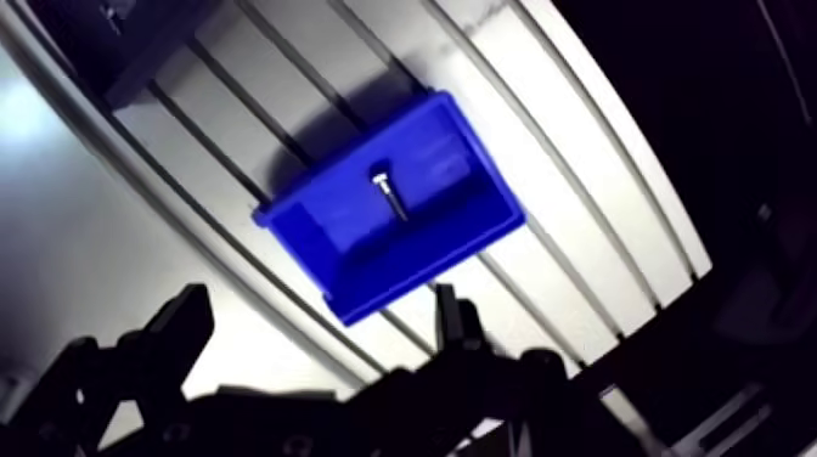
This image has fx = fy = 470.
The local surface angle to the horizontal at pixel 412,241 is 81°.
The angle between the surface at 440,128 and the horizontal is 3°.
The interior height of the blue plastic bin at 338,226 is 7.3 cm.
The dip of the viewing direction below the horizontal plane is 68°.
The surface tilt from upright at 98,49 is 89°.
